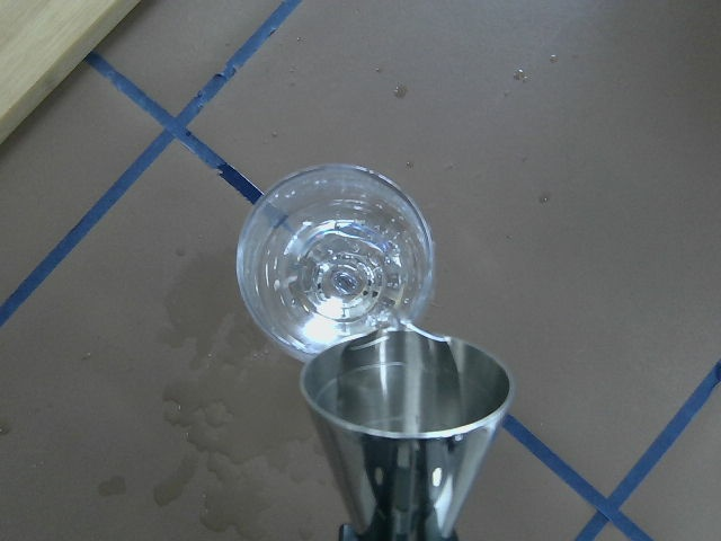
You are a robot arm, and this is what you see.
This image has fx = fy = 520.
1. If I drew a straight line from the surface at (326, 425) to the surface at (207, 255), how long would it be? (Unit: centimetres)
22.8 centimetres
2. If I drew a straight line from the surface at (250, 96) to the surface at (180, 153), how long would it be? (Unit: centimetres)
6.4 centimetres
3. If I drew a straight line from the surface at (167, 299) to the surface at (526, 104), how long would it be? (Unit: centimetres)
28.6 centimetres
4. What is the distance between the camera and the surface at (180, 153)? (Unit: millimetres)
367 millimetres
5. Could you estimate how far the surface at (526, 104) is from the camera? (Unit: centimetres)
37.1 centimetres
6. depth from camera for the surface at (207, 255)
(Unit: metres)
0.362 metres
